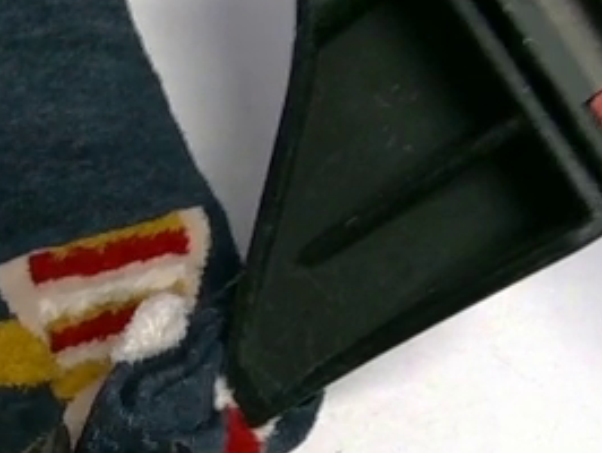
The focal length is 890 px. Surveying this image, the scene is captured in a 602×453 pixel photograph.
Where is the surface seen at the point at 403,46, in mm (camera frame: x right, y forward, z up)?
(18, 172, 32)

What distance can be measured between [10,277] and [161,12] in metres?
0.090

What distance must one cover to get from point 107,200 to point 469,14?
3.01 inches

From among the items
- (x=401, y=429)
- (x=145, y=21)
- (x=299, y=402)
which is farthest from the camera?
(x=401, y=429)

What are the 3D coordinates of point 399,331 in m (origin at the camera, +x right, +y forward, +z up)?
(0.018, 0.173, -0.020)

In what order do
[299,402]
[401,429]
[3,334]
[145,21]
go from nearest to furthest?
[3,334]
[299,402]
[145,21]
[401,429]

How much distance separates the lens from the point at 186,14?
0.229 meters

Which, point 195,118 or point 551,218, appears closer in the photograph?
point 551,218

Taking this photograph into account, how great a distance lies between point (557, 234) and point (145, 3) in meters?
0.114

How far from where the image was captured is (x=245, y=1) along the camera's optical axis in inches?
9.70

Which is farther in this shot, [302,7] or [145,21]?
[145,21]

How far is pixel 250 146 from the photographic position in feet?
0.758

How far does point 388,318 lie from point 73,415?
63mm

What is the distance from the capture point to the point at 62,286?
168 mm

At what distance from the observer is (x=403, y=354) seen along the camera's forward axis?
0.816 ft

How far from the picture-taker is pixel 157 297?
0.564 feet

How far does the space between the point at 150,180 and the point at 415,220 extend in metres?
0.057

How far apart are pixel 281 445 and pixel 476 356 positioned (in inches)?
3.82

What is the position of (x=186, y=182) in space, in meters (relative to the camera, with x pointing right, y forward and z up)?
(-0.026, 0.198, 0.010)

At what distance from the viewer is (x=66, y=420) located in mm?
158

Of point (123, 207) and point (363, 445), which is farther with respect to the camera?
point (363, 445)

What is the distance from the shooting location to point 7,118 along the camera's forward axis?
0.172 metres

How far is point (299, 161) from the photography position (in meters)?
0.175
